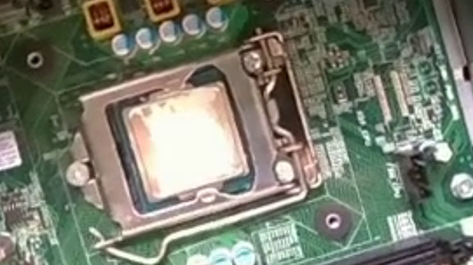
A grasp on the processor socket located at <196, 142> requires a jaw opening of about 5cm.
Measured from the camera, the processor socket located at <196, 142> is 21cm away.
In real life, the processor socket located at <196, 142> is about 7cm long.
